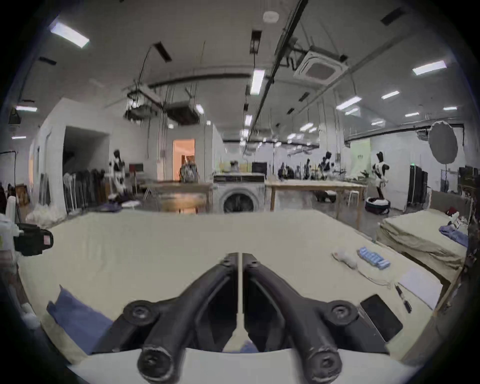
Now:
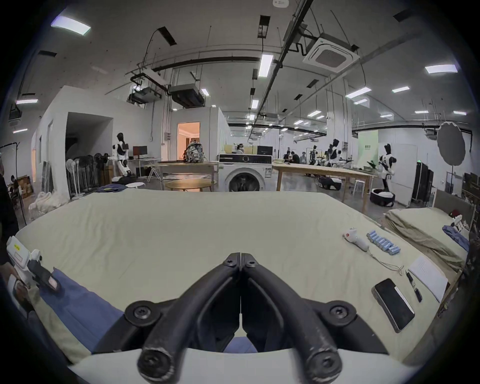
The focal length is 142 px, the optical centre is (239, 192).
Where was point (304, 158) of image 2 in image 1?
[298, 172]
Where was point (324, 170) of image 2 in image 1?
[317, 186]
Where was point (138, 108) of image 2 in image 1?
[135, 125]
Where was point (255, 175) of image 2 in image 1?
[248, 194]
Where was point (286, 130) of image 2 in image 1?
[279, 144]
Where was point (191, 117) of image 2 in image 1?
[186, 134]
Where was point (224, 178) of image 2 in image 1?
[218, 199]
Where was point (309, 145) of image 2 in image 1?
[303, 158]
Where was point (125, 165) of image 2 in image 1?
[121, 183]
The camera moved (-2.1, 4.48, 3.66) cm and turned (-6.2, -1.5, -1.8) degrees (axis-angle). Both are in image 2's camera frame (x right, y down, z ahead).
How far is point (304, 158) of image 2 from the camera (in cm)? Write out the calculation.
Same point in image 1: (298, 172)
Lens distortion: too large to triangulate
Depth by eye: about 735.9 cm
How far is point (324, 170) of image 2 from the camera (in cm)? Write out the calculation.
Same point in image 1: (317, 186)
Lens distortion: too large to triangulate
Depth by eye: about 153.3 cm
